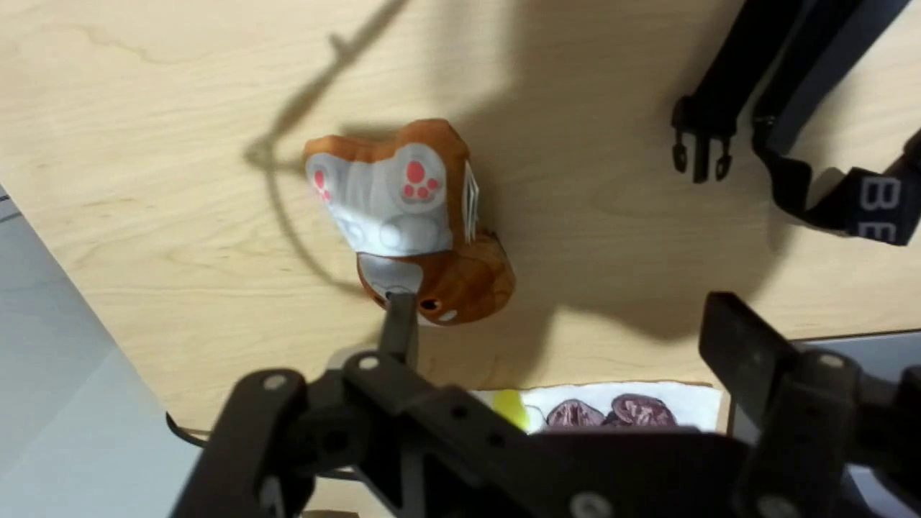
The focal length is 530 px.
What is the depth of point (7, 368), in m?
1.10
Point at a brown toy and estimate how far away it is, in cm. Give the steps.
Position in the image: (424, 230)
Endpoints: (379, 141), (447, 325)
Size in the image = √((447 − 379)² + (325 − 141)²) = 196 px
Real size ≈ 10.6 cm
Distance = focal length × real size / size in the image = 530 × 10.6 / 196 = 28.7 cm
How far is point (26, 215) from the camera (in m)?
0.35
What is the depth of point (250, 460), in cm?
8.6
